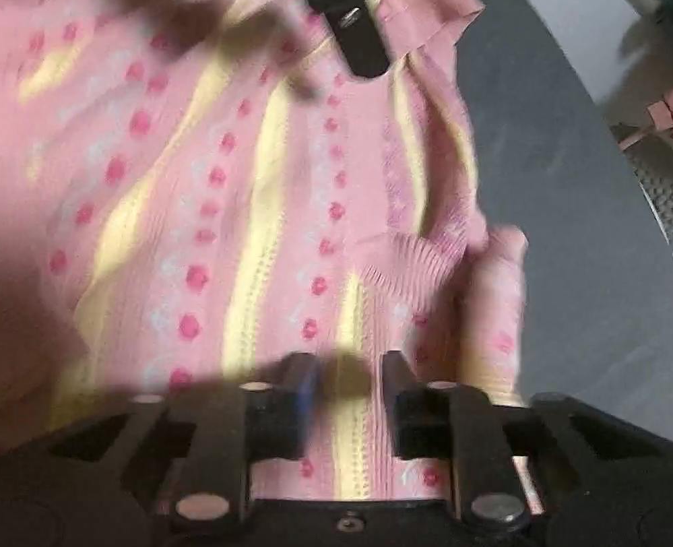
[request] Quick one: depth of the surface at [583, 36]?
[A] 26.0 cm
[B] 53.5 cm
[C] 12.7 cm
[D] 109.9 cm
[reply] D
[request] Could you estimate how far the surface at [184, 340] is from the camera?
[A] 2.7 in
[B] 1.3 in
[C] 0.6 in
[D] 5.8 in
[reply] D
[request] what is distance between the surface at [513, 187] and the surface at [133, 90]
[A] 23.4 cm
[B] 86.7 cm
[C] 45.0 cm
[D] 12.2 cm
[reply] A
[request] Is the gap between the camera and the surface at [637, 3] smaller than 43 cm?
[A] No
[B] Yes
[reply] A
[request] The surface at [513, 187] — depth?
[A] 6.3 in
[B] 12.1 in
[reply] B
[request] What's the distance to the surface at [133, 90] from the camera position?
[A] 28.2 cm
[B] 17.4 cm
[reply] B
